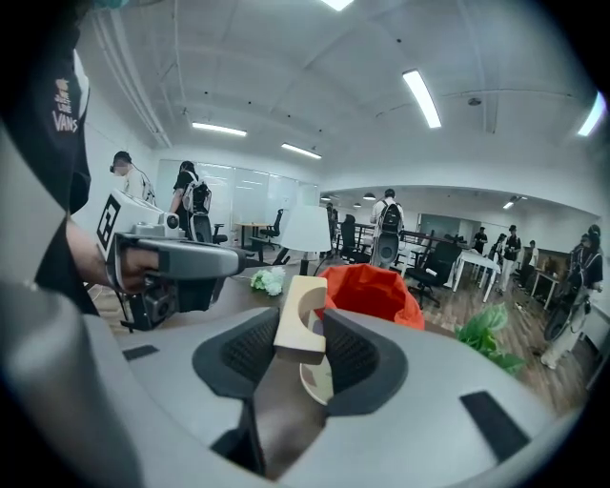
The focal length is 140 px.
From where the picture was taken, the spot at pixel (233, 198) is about 392.5 cm away.
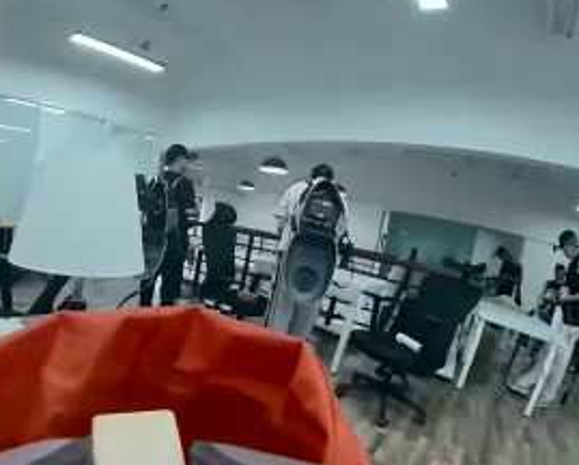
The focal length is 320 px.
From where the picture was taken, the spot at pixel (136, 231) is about 43.9 cm away.
